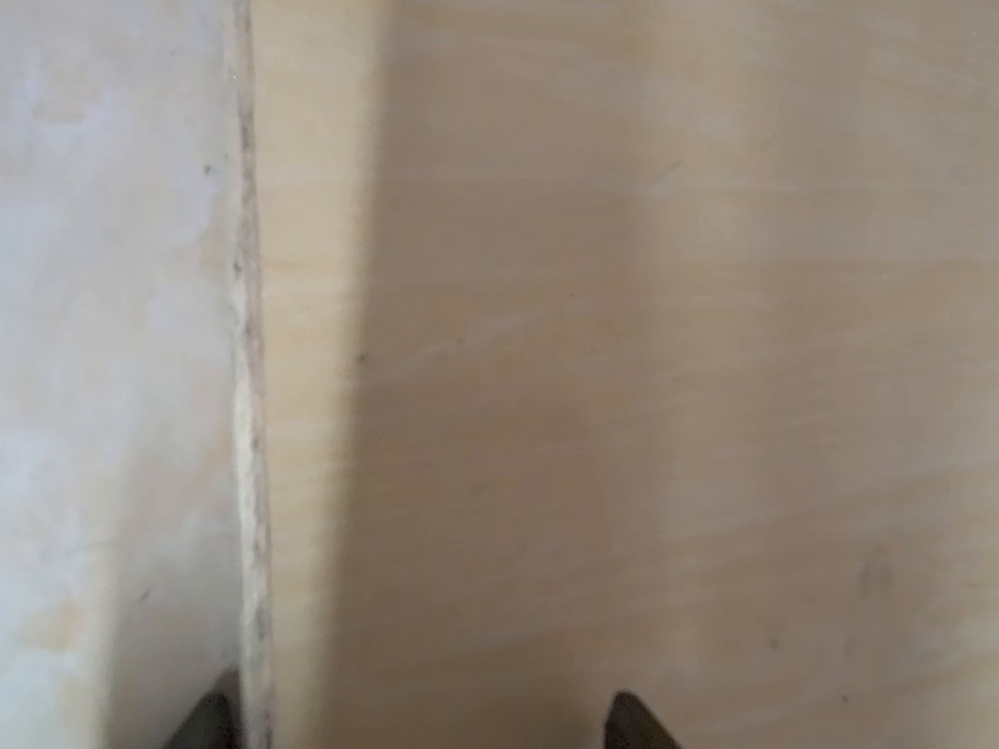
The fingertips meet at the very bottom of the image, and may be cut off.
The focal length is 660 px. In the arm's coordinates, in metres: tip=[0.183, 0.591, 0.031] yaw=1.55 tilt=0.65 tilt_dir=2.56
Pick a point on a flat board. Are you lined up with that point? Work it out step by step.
Flat board: at (785, 297)
Where the gripper would land if lowered vertically: (385, 710)
Gap right in the picture ≈ 0.081 m
Gap up in the picture ≈ 0.067 m
Picture right, in the arm's axes = (cos(yaw), sin(yaw)) = (cos(1.55), sin(1.55)) = (0.021, 1.000)
Picture up, in the arm's axes = (-sin(yaw), cos(yaw)) = (-1.000, 0.021)
Move = gap right × picture right + gap up × picture up = 0.081 × (0.021, 1.000) + 0.067 × (-1.000, 0.021) = (-0.065, 0.082) m
Goal = tip + move = (0.183, 0.591) + (-0.065, 0.082) = (0.118, 0.673) m
Length of the move = √((-0.065)² + 0.082²) = 0.105 m
Lined up (within 0.02 m)? 0.105 ≥ 0.02, so no
